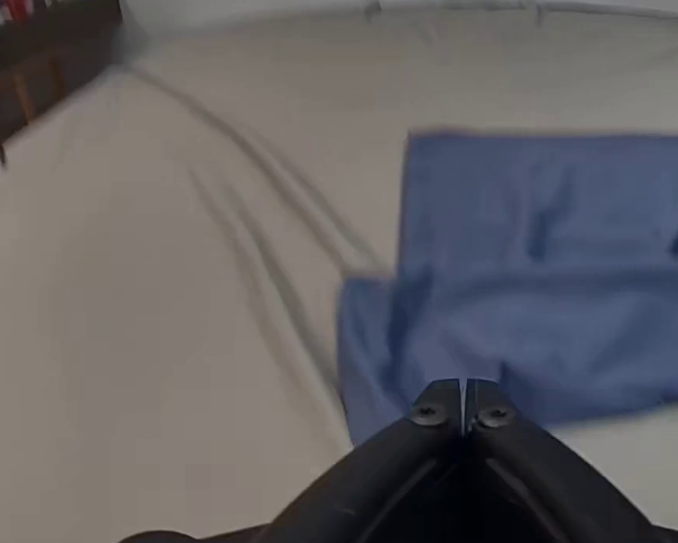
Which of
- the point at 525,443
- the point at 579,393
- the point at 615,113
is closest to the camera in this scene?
the point at 525,443

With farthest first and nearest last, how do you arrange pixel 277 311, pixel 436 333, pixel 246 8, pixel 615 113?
pixel 246 8
pixel 615 113
pixel 277 311
pixel 436 333

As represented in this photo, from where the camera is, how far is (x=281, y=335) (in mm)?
313

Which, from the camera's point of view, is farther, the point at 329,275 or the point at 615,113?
the point at 615,113

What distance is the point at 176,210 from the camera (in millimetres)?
457

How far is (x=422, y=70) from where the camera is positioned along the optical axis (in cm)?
71.8

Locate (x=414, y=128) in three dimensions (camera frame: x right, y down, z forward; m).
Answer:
(0.092, -0.179, 0.535)

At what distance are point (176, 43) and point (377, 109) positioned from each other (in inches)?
38.18

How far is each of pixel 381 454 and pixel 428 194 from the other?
0.36 meters

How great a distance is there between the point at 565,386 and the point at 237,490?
19.9 centimetres

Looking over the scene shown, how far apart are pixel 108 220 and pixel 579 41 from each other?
3.224ft

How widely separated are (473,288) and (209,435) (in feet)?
0.67

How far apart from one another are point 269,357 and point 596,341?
0.712 ft

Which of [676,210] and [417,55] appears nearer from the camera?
[676,210]

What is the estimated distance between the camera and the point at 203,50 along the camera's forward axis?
3.474 ft

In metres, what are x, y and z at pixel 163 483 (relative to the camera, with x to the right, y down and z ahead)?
(-0.109, 0.125, 0.241)

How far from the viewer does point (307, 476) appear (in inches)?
9.26

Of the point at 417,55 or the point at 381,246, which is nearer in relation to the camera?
the point at 381,246

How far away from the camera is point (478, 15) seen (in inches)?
42.14

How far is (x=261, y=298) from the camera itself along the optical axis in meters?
0.34

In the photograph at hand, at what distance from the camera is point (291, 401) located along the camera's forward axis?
272 millimetres

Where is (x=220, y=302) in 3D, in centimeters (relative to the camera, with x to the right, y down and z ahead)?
(-9.2, 2.6, 34.6)

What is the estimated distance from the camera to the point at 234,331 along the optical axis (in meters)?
0.32
